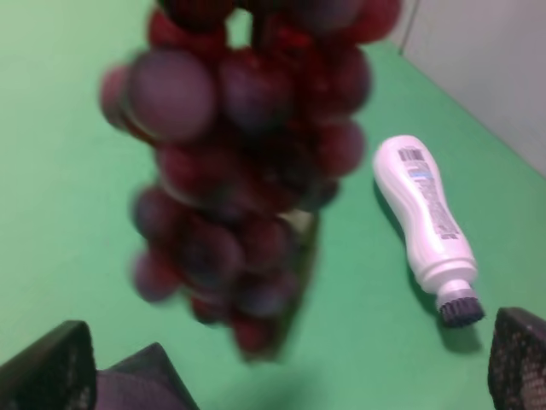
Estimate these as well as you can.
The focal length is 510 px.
- distance from camera to the surface at x=136, y=30: 50.3 centimetres
- camera-to-surface at x=101, y=316 distance: 32.5 centimetres
- the surface at x=359, y=319 depth: 34.3 centimetres
- the surface at x=59, y=149 camera range: 40.4 centimetres
